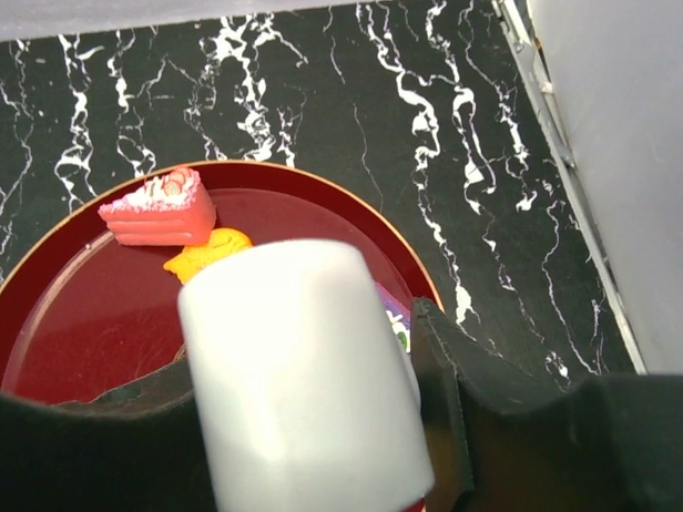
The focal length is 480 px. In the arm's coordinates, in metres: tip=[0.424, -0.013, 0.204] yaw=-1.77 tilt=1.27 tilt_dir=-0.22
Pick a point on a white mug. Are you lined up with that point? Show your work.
White mug: pixel (302, 387)
Where the gripper would land if lowered straight down: (348, 307)
Gap right in the image ≈ -0.008 m
Gap up in the image ≈ -0.031 m
Image right, in the arm's axes = (cos(yaw), sin(yaw)) = (cos(-1.77), sin(-1.77)) = (-0.198, -0.980)
Image up, in the arm's axes = (-sin(yaw), cos(yaw)) = (0.980, -0.198)
Move = gap right * image right + gap up * image up = -0.008 * (-0.198, -0.980) + (-0.031) * (0.980, -0.198) = (-0.029, 0.014) m
New position = tip + move = (0.424, -0.013) + (-0.029, 0.014) = (0.395, 0.001) m
Distance to move = sqrt((-0.029)^2 + 0.014^2) = 0.032 m
Lined up (within 0.02 m)? 0.032 >= 0.02, so no
